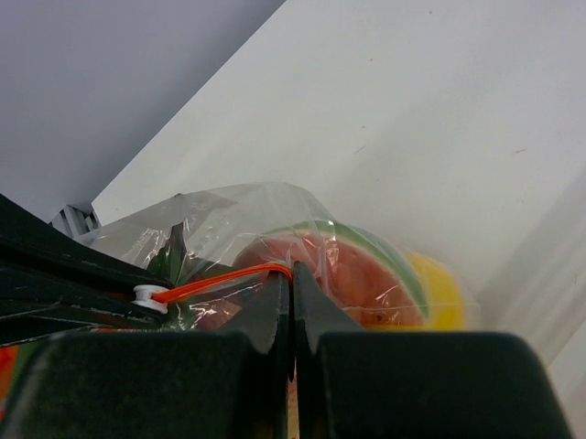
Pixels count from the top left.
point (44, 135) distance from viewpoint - 54.5 cm
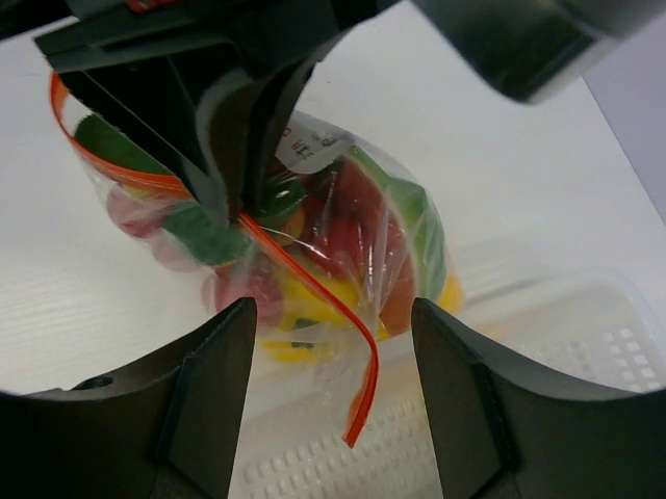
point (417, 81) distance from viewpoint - 45.8 cm
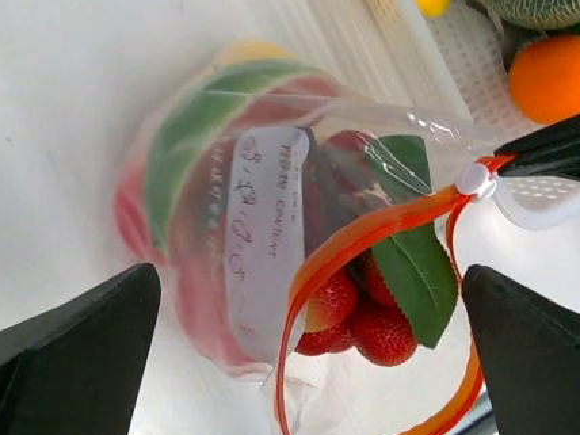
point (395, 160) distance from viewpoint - 23.6 cm
